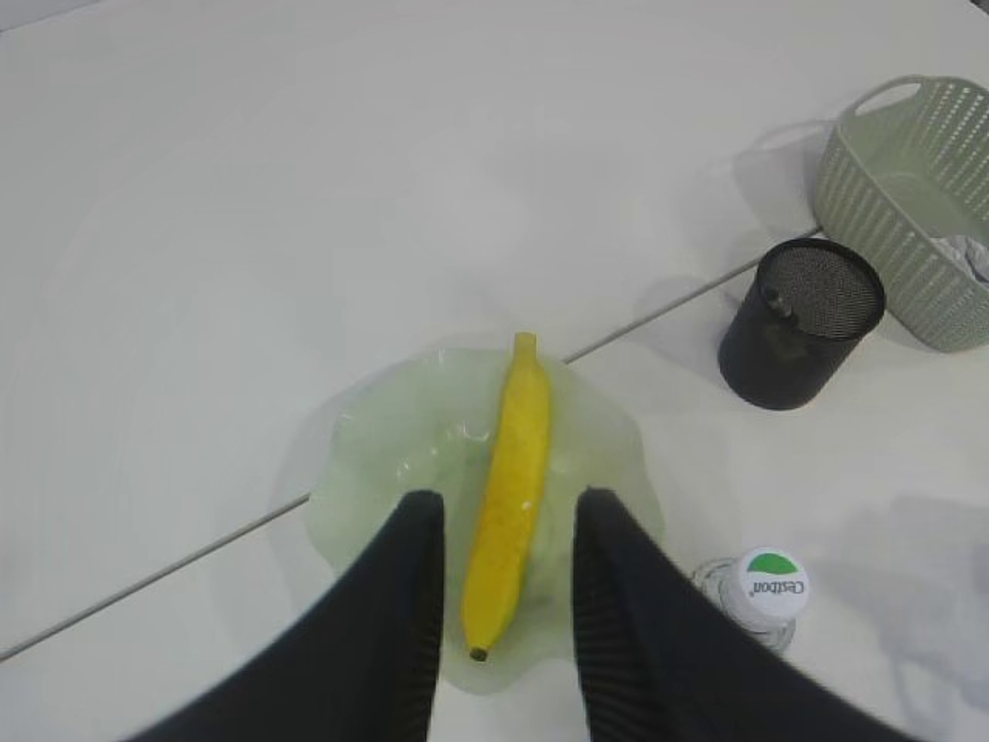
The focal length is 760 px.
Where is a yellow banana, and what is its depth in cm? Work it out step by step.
Pixel: (516, 478)
Endpoints: (479, 660), (539, 362)
Apparent size = √((539 - 479)² + (660 - 362)²) = 304 px
True size ≈ 18.7 cm
Distance = focal length × true size / apparent size = 760 × 18.7 / 304 = 46.8 cm
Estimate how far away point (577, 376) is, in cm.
52.5
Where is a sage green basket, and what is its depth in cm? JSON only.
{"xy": [904, 166], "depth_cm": 68.5}
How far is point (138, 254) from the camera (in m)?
0.64
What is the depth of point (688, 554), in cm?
51.4
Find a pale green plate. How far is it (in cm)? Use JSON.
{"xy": [418, 432], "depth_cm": 53.4}
